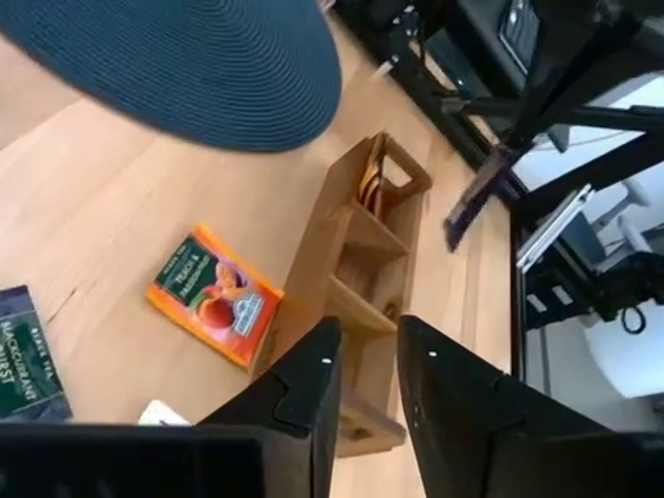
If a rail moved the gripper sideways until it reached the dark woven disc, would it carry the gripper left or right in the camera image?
left
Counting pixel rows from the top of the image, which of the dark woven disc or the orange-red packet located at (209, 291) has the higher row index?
the orange-red packet
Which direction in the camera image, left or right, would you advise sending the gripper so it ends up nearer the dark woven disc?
left
